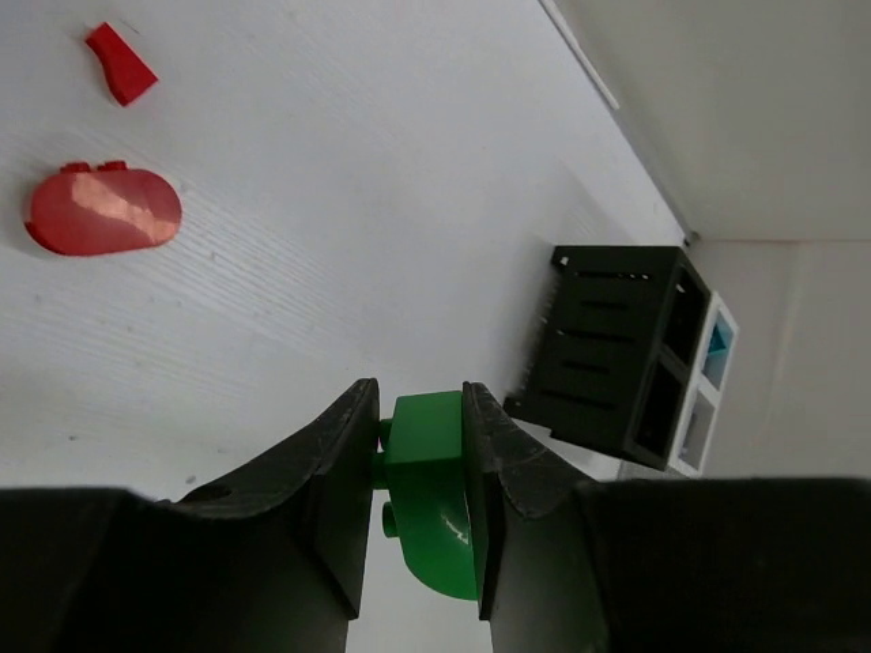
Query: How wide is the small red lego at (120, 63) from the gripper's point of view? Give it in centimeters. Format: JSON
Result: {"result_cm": 1.9}
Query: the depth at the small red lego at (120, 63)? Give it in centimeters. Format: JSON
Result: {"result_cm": 26.0}
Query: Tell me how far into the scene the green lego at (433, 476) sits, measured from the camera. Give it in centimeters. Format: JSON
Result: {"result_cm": 12.9}
